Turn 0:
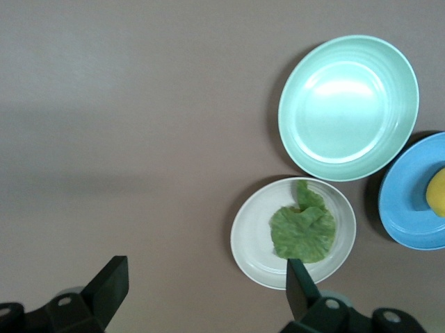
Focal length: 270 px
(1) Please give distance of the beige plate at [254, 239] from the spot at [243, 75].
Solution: 255mm
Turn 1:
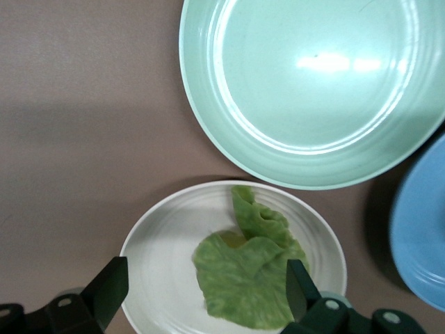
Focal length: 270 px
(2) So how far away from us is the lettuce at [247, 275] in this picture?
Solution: 242mm
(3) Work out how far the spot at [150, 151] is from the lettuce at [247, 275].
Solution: 139mm
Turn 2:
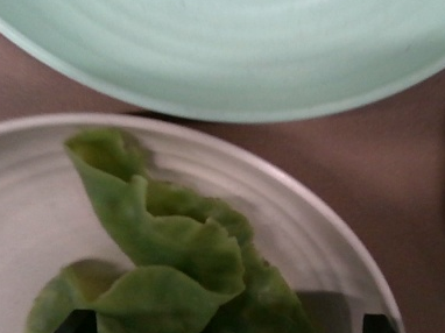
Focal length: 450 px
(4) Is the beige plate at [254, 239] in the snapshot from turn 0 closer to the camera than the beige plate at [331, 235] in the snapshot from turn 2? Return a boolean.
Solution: false
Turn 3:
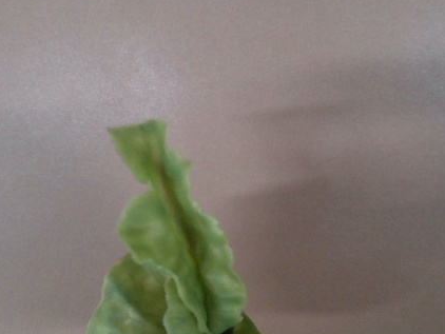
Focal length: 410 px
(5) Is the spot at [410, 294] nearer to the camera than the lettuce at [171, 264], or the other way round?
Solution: the lettuce at [171, 264]
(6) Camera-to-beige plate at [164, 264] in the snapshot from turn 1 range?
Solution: 250mm
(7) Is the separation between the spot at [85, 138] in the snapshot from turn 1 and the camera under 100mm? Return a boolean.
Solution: false
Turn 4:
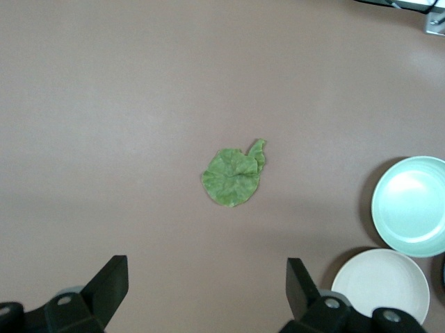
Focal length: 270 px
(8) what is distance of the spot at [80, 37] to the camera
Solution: 518mm
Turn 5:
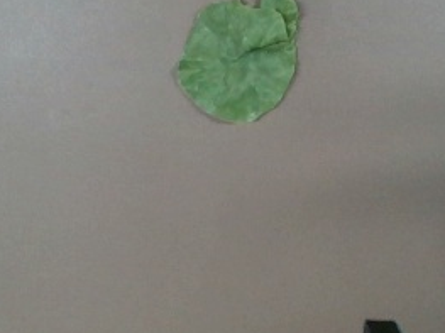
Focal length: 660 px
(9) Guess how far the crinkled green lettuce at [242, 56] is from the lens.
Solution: 599mm
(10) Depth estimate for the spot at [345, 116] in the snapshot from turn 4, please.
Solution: 540mm
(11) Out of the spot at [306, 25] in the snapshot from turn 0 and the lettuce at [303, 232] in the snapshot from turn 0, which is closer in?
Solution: the spot at [306, 25] in the snapshot from turn 0
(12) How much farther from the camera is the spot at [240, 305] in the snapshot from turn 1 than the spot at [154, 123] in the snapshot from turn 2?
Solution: 128mm
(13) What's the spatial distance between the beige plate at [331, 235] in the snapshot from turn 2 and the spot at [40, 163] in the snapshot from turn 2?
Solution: 94mm
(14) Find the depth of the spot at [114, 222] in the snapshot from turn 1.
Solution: 243mm
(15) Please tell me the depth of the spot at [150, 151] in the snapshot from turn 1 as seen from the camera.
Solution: 226mm
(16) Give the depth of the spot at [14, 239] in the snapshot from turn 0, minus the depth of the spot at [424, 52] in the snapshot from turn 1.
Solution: 222mm
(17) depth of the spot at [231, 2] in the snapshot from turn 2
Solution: 136mm
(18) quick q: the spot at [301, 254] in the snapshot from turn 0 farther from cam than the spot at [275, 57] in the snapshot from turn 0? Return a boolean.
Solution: true
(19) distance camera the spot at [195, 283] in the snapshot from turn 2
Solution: 138mm
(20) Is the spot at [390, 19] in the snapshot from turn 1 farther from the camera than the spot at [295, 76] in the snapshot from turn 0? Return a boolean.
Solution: false
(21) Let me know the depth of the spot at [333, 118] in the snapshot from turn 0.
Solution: 391mm
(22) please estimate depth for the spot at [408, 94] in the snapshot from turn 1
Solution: 202mm
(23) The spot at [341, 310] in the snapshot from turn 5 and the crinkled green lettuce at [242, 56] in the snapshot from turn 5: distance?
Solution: 263mm
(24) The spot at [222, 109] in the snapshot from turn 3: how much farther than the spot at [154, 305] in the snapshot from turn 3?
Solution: 115mm
